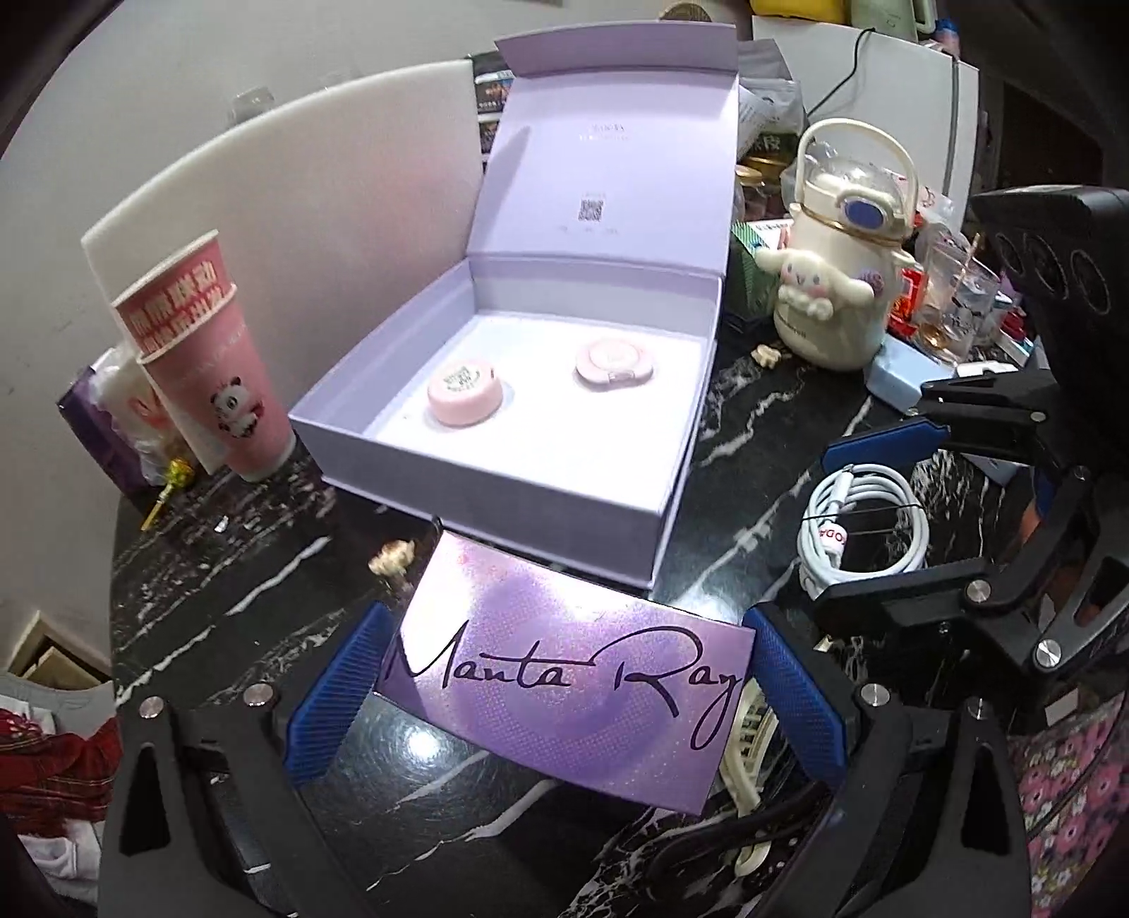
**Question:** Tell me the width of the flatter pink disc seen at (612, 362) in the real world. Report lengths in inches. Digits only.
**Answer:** 2

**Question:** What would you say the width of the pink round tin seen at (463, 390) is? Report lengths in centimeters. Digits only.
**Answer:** 5

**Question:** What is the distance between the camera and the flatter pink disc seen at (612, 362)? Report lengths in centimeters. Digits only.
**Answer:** 29

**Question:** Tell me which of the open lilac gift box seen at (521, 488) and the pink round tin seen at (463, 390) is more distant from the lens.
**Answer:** pink round tin

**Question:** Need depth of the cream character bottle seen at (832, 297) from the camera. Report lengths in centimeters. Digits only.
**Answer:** 23

